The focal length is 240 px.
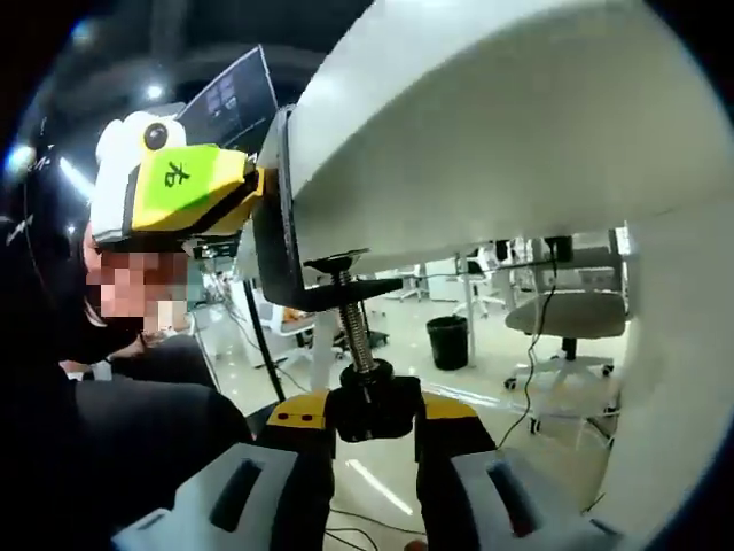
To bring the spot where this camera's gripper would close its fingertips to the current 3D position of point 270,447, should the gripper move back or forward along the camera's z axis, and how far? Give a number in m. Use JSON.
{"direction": "back", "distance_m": 0.071}

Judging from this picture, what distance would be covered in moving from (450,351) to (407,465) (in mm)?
787

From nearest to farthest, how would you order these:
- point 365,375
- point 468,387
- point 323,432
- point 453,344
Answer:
point 323,432, point 365,375, point 468,387, point 453,344

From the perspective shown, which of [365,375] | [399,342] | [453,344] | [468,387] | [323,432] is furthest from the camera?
[399,342]

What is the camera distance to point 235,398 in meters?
1.279

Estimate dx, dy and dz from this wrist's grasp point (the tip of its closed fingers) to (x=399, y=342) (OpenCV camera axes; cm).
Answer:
(17.2, 52.9, 188.9)

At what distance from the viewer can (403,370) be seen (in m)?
1.493

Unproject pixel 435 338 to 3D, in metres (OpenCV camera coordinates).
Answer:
(0.340, 0.380, 1.388)

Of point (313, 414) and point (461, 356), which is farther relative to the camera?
point (461, 356)

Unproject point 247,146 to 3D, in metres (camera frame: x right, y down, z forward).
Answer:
(-0.523, -0.511, 0.763)

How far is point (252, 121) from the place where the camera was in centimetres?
67.4

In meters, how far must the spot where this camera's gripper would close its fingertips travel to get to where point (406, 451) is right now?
0.884

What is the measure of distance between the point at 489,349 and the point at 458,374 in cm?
37.5

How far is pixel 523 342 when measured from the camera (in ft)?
4.690

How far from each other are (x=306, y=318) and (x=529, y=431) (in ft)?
4.734

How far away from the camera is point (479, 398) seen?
0.979m

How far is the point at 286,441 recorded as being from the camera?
61mm

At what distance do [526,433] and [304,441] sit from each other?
0.993m

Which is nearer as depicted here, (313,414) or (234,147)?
(313,414)

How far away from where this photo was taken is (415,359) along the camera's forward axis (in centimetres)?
161.3

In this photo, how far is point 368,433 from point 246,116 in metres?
1.005

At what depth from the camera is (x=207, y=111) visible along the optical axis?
652mm

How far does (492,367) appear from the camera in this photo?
1.239 m

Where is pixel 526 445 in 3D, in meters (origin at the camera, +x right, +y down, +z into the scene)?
(0.533, 0.615, 0.580)

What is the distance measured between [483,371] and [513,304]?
0.532m

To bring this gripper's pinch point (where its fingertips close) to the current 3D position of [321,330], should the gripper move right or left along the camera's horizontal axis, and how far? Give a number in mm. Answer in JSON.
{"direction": "left", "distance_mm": 179}
